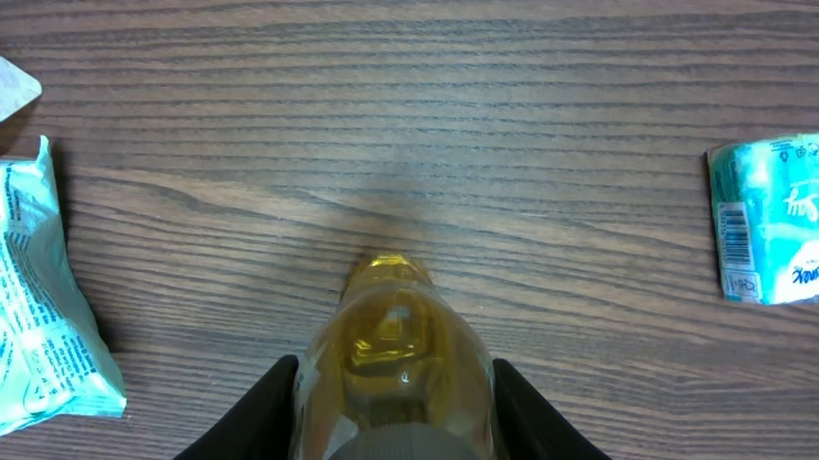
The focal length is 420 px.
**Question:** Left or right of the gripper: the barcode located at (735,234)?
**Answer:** right

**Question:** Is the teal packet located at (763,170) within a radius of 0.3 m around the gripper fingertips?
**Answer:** yes

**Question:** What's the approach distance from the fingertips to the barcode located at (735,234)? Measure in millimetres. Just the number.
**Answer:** 105

